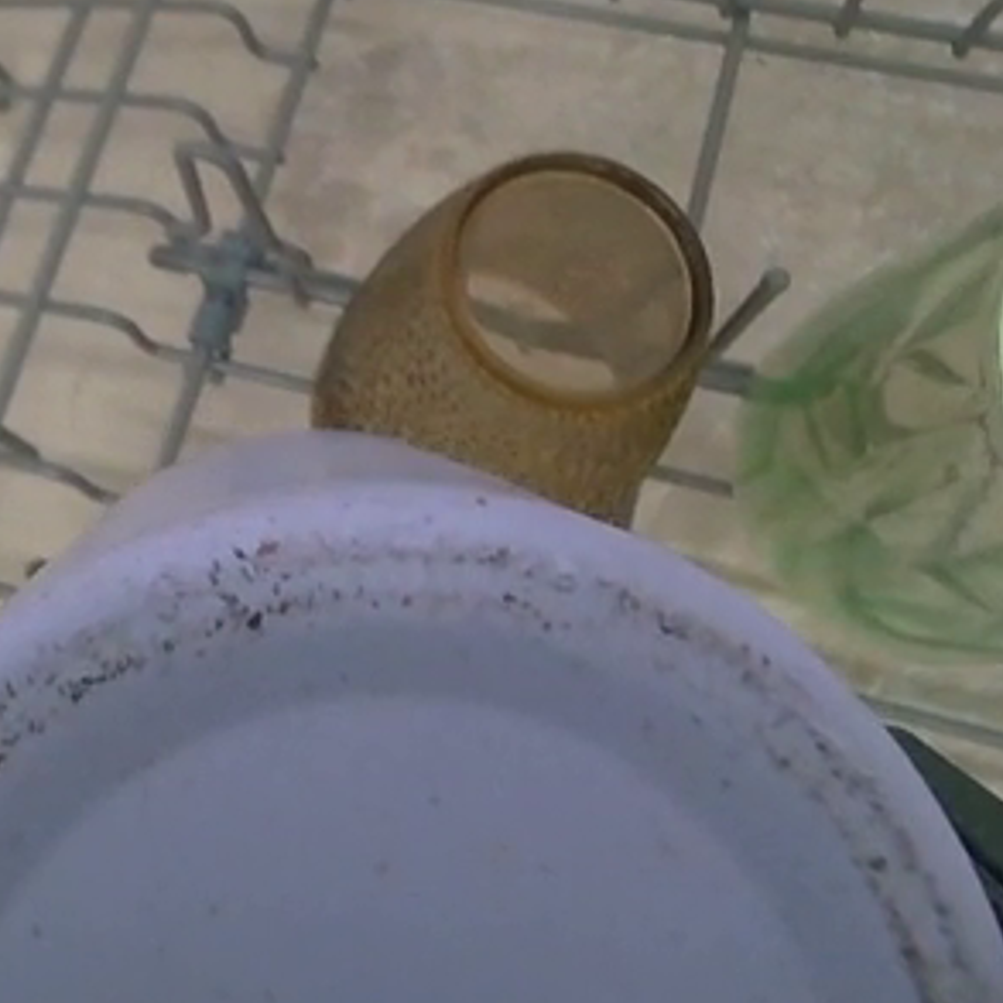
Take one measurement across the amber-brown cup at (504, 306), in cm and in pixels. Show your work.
Real span ≈ 6.2 cm
Edge pixels: (375, 264), (704, 373)
Apparent span = √((704 - 375)² + (373 - 264)²) = 347 px
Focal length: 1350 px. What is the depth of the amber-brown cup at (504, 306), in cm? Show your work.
Depth = focal length × real span / apparent span = 1350 × 6.2 / 347 = 24.1 cm
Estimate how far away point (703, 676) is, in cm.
6.6
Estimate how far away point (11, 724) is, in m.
0.07
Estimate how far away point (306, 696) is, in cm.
6.5
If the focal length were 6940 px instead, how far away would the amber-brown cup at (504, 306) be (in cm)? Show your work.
Depth = focal length × real span / apparent span = 6940 × 6.2 / 347 = 124.0 cm
